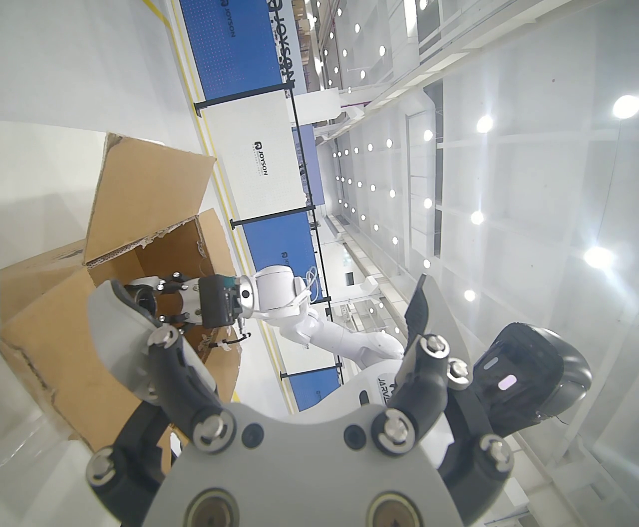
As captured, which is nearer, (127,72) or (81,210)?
(81,210)

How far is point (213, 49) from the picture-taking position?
2341 millimetres

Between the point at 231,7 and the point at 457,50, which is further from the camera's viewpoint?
the point at 457,50

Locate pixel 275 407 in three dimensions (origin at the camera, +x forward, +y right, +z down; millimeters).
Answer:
(3644, -458, 2152)

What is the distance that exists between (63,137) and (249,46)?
9.414 ft

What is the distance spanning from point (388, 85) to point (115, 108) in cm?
725.6

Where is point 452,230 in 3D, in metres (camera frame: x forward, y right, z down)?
(5.877, 3.658, -0.940)

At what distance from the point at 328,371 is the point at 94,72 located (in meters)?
4.171

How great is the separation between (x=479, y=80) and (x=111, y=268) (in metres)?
6.698

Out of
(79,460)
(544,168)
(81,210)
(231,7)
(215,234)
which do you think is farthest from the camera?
(544,168)

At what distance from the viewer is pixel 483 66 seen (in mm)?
4294

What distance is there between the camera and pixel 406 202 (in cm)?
703.3

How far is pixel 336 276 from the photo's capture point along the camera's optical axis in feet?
26.691

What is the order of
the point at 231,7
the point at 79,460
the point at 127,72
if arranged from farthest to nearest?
the point at 231,7 > the point at 127,72 > the point at 79,460

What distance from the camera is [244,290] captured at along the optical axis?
16.07 inches

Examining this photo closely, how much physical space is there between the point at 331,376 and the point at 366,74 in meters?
8.351

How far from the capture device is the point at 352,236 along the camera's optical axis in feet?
29.090

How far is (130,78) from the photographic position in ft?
4.823

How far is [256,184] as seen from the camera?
2.959 metres

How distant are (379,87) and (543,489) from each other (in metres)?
10.165

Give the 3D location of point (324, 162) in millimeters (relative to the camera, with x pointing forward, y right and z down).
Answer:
(8595, 695, -3793)

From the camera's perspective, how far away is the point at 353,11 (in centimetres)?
634.0

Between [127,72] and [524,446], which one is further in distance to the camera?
[524,446]
